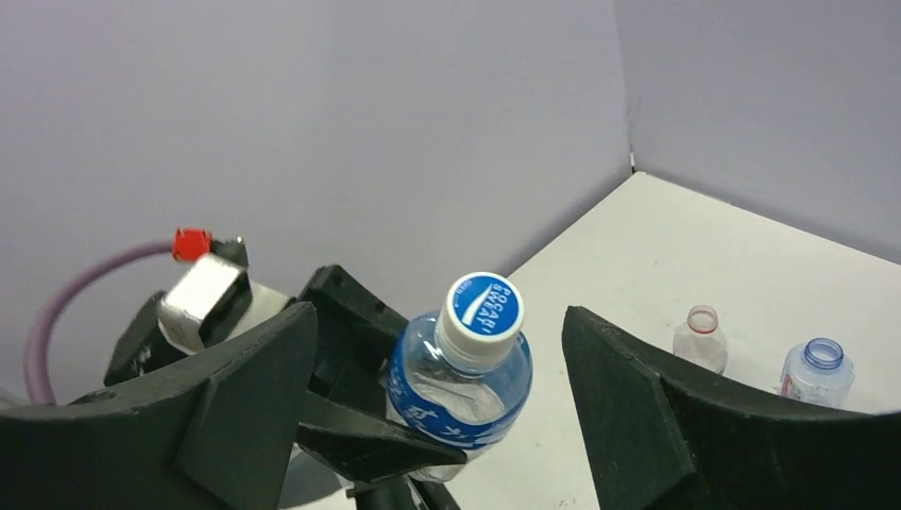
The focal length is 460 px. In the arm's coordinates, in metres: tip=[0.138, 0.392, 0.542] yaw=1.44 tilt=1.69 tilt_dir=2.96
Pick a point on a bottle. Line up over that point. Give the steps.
Bottle: pixel (461, 358)
Spot straight below the gripper: (460, 351)
Error right in the image ≈ -0.004 m
Error up in the image ≈ 0.008 m
Image right, in the arm's axes = (cos(yaw), sin(yaw)) = (cos(1.44), sin(1.44)) = (0.130, 0.991)
Image up, in the arm's axes = (-sin(yaw), cos(yaw)) = (-0.991, 0.130)
Move = error right * image right + error up * image up = -0.004 * (0.130, 0.991) + 0.008 * (-0.991, 0.130) = (-0.008, -0.003) m
New position = tip + move = (0.138, 0.392) + (-0.008, -0.003) = (0.130, 0.389) m
Length of the move = sqrt((-0.008)^2 + (-0.003)^2) = 0.009 m
Lined up already (within 0.02 m)? 0.009 < 0.02, so yes
